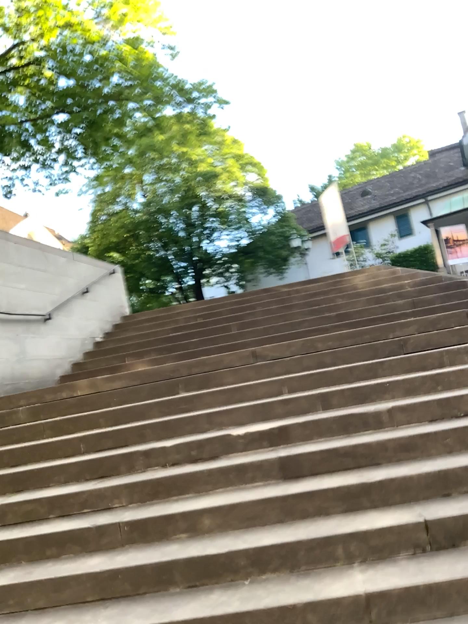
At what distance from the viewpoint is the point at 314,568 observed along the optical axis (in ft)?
8.07

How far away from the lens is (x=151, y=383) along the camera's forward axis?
485cm

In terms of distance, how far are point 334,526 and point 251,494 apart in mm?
577

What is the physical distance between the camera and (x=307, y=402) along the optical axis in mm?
3984

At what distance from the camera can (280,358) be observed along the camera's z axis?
15.7 feet

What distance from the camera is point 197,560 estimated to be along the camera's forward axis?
104 inches

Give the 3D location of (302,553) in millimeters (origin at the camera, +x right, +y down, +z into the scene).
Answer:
(338, 1207, 2539)

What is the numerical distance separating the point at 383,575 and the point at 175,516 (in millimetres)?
1218

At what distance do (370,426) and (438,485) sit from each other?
732mm

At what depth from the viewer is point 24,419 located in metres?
4.55

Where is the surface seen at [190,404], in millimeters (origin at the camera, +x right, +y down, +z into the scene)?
(-352, 819, 4301)

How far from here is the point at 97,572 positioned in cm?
270

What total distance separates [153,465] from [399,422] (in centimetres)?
169

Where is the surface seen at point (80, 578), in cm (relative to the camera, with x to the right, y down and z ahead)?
(-78, 140, 269)

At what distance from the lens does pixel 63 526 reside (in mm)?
3049

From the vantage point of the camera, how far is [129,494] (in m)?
3.27
